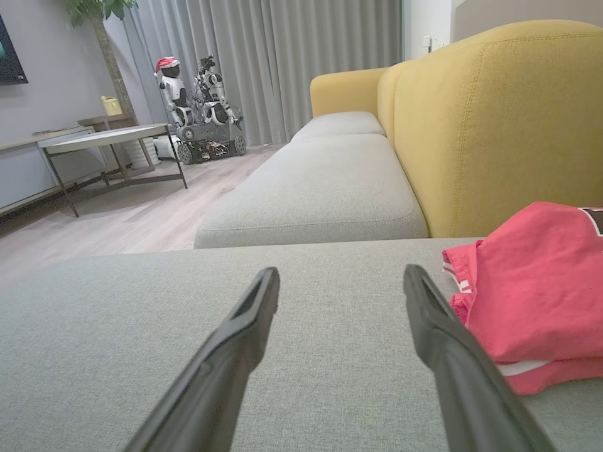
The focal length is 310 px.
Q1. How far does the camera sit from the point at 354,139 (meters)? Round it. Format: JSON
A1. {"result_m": 1.5}

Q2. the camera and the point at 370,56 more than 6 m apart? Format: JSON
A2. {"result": false}

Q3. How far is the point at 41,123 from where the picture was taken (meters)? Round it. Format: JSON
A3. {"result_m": 2.6}

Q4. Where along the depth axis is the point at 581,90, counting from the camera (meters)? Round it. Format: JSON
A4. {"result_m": 0.5}

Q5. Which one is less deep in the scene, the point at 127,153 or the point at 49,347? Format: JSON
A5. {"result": "point at 49,347"}

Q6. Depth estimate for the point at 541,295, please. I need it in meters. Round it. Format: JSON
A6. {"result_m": 0.2}

